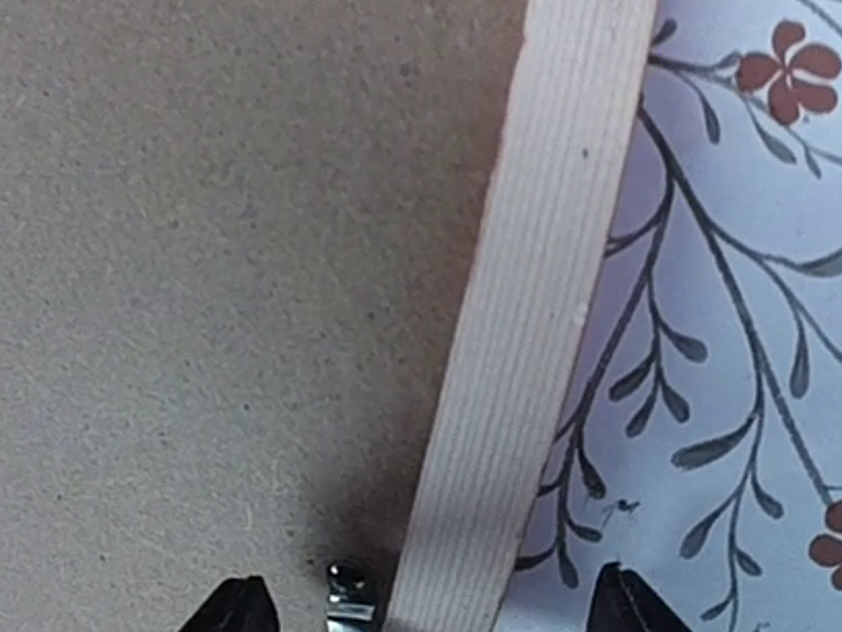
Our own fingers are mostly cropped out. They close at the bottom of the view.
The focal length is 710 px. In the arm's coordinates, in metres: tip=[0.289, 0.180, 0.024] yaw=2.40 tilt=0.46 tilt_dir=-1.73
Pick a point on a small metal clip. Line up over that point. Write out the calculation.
Small metal clip: at (353, 595)
Where the gripper would land: (435, 594)
Offset right in the image ≈ -0.017 m
Offset up in the image ≈ -0.011 m
Image right, in the arm's axes = (cos(yaw), sin(yaw)) = (cos(2.40), sin(2.40)) = (-0.737, 0.675)
Image up, in the arm's axes = (-sin(yaw), cos(yaw)) = (-0.675, -0.737)
Move = offset right · image right + offset up · image up = -0.017 · (-0.737, 0.675) + (-0.011) · (-0.675, -0.737) = (0.020, -0.003) m
Target = tip + move = (0.289, 0.180) + (0.020, -0.003) = (0.309, 0.177) m
Length of the move = √(0.020² + (-0.003)²) = 0.02022 m
Lined up to begin with (within 0.02 m)? 0.02022 ≥ 0.02, so no
